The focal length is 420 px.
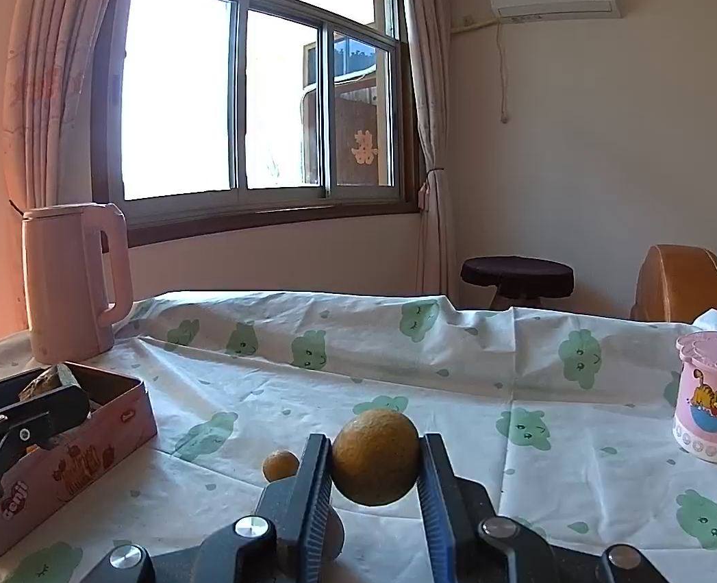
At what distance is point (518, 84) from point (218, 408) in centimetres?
257.4

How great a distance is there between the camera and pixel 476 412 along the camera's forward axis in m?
0.342

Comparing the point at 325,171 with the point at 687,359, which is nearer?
the point at 687,359

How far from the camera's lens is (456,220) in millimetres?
2638

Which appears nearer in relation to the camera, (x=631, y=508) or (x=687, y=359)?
(x=631, y=508)

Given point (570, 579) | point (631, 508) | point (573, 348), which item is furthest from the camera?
point (573, 348)

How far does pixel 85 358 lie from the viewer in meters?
0.496

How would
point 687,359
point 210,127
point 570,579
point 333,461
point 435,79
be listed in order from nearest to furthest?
point 570,579 → point 333,461 → point 687,359 → point 210,127 → point 435,79

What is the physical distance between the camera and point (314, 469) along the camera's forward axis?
0.097 m

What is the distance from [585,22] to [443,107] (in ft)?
3.548

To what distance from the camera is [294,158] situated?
1.876m

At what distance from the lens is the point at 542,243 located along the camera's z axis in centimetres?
233.4

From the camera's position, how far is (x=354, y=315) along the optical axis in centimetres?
47.3

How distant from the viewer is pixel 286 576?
64mm

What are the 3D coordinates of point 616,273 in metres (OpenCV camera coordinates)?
(1.465, -0.137, 2.077)

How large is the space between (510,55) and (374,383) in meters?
2.571

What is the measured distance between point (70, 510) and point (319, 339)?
1.016ft

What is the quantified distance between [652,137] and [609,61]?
50.8cm

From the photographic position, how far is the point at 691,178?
1695 mm

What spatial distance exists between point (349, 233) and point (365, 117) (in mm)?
731

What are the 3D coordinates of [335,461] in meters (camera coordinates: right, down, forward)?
(-0.006, 0.046, 0.107)

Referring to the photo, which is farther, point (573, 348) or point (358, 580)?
point (573, 348)

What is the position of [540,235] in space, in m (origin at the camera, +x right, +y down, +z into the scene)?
(1.077, -0.354, 2.331)
